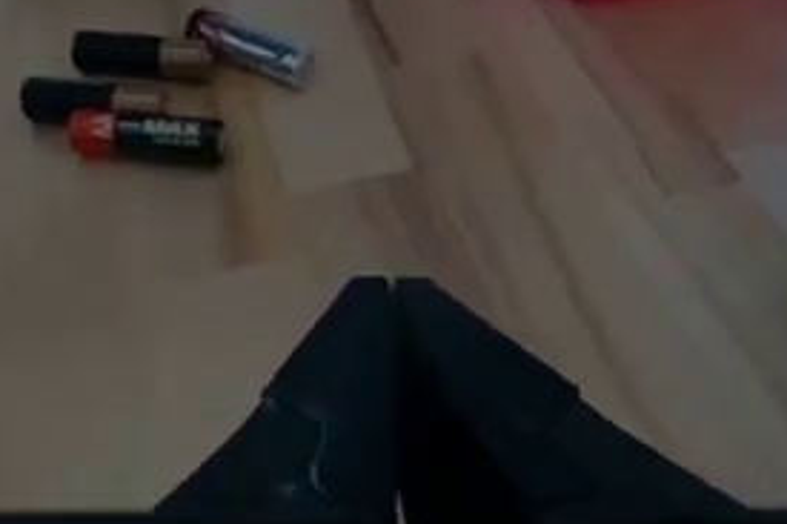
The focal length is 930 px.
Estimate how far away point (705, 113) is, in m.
0.302
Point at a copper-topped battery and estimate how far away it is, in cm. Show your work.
Location: (135, 55)
Edges: (72, 50), (212, 61)
Span in pixels = sqrt((212 - 72)^2 + (61 - 50)^2) = 140 px
Real span ≈ 5.0 cm
Distance = focal length * real span / span in pixels = 930 * 5.0 / 140 = 33.2 cm
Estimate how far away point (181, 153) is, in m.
0.291
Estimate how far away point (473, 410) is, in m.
0.072
